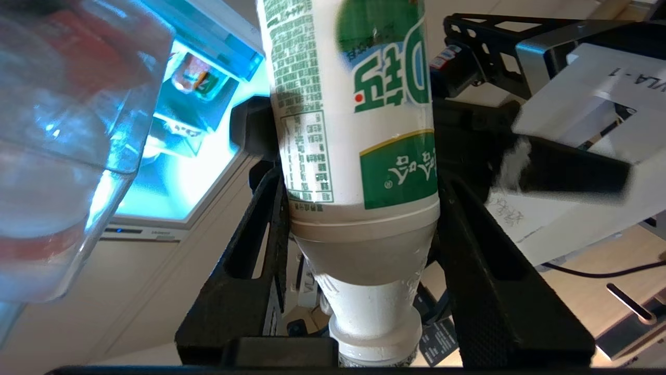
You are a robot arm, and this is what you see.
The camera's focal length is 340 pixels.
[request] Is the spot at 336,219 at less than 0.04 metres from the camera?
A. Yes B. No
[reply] B
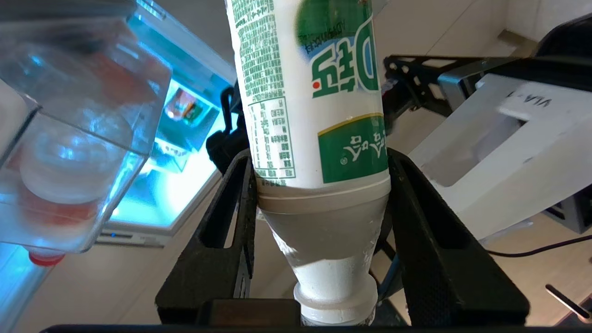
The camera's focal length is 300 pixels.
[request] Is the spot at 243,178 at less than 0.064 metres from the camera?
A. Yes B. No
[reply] B
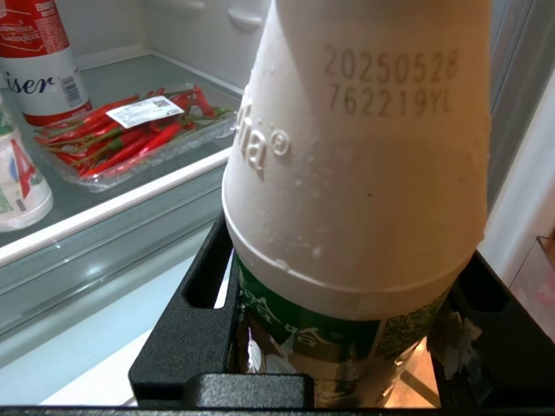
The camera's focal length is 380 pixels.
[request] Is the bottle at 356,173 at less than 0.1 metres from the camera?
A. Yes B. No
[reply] A
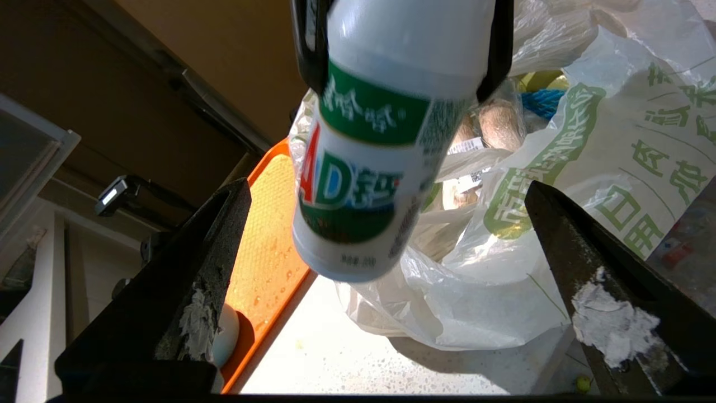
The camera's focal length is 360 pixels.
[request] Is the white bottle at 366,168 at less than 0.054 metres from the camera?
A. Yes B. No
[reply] B
